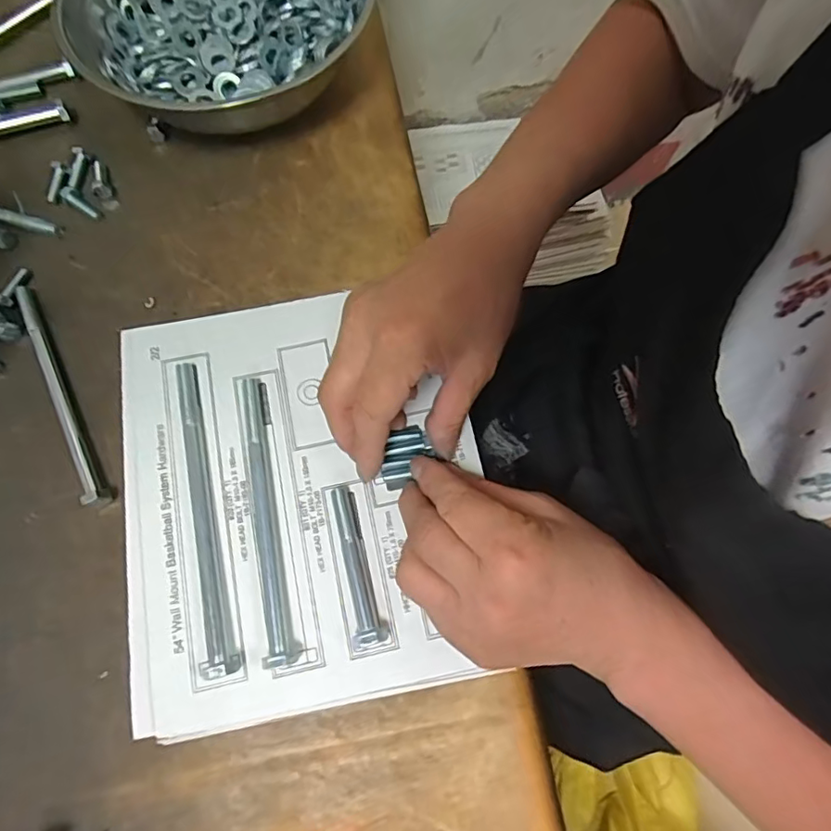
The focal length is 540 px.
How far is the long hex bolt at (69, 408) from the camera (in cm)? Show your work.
Edges: (28, 284), (98, 502)
Physical size ≈ 14.7 cm
Size in pixels = √((98 − 28)² + (502 − 284)²) = 229 px
Depth = focal length × physical size ÷ size in pixels = 540 × 14.7 ÷ 229 = 34.7 cm
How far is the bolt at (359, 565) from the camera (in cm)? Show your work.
Edges: (335, 487), (374, 644)
Physical size ≈ 8.4 cm
Size in pixels = √((374 − 335)² + (644 − 487)²) = 162 px
Depth = focal length × physical size ÷ size in pixels = 540 × 8.4 ÷ 162 = 28.0 cm
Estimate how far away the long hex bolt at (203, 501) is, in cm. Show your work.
Edges: (195, 364), (219, 678)
Physical size ≈ 17.0 cm
Size in pixels = √((219 − 195)² + (678 − 364)²) = 315 px
Depth = focal length × physical size ÷ size in pixels = 540 × 17.0 ÷ 315 = 29.1 cm
